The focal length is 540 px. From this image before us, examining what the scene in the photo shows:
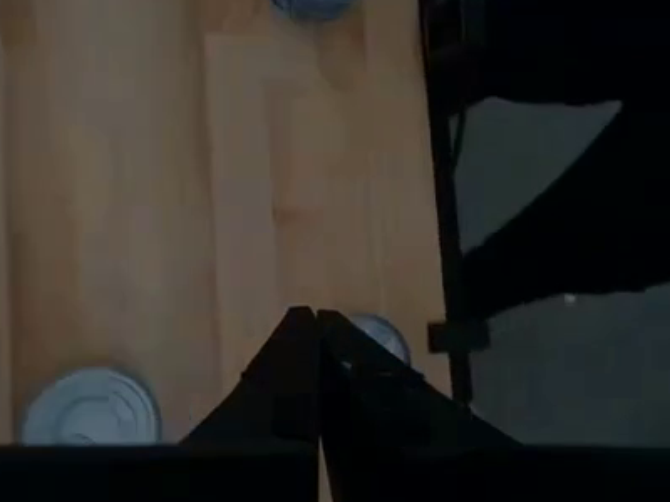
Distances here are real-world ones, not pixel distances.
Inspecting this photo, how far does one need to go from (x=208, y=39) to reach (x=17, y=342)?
25.2cm

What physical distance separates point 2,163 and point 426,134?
33.0cm

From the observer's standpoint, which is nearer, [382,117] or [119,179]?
[119,179]

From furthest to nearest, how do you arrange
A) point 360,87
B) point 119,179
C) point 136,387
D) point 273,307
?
point 360,87 > point 273,307 > point 119,179 > point 136,387

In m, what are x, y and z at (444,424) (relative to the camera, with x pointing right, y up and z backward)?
(0.013, -0.020, -0.065)

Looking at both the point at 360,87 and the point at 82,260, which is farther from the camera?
the point at 360,87

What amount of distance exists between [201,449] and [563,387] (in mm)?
1588

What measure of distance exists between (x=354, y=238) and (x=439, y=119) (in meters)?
0.134

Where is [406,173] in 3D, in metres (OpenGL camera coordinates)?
(0.058, 0.065, -0.463)

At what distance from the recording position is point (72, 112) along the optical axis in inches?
13.75

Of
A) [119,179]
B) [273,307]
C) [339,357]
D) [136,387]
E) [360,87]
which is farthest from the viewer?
[360,87]

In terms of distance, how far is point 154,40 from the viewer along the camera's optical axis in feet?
1.238

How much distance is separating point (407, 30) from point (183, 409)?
361 mm

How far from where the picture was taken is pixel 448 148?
0.480 m

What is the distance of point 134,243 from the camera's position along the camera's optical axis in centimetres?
36.1

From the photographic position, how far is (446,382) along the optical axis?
0.463 m

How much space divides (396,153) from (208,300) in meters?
0.199

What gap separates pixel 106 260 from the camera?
0.353 meters

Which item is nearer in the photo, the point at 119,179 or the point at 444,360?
the point at 119,179

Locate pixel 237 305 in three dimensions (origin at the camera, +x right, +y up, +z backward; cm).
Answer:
(-7.2, -4.0, -39.1)

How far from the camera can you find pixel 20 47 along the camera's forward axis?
0.337 m

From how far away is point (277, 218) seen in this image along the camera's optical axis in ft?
1.343

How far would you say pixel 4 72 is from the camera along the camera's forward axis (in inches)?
13.06
